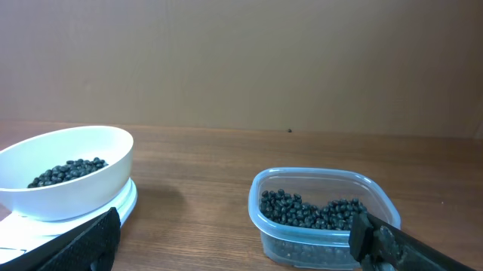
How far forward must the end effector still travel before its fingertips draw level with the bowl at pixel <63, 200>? Depth-wise, along the approach, the bowl at pixel <63, 200> lies in front of the fingers by 13.9 cm.
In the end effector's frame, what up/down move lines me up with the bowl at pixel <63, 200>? The gripper's vertical error to the bowl at pixel <63, 200>, expressed in its own frame, is 10.5 cm down.
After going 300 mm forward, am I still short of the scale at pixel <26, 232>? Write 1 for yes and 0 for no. 0
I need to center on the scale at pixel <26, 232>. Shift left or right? Aligning the TCP with the scale at pixel <26, 232> requires a shift to the left.
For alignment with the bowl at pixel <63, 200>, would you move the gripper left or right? Aligning the TCP with the bowl at pixel <63, 200> requires a shift to the left.
